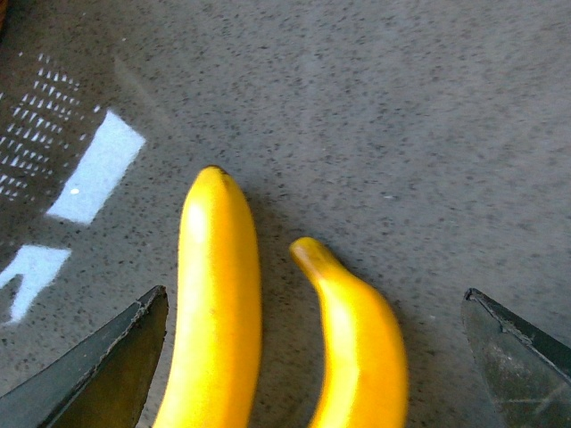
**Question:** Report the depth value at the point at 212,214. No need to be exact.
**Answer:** approximately 17 centimetres

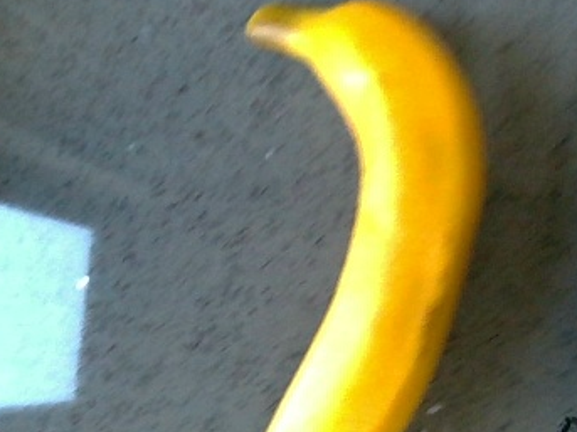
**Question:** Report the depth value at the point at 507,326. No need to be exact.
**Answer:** approximately 22 centimetres

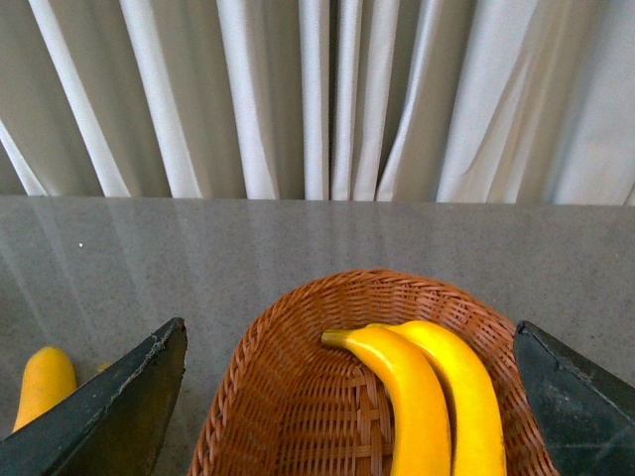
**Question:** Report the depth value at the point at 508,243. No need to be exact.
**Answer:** approximately 56 centimetres

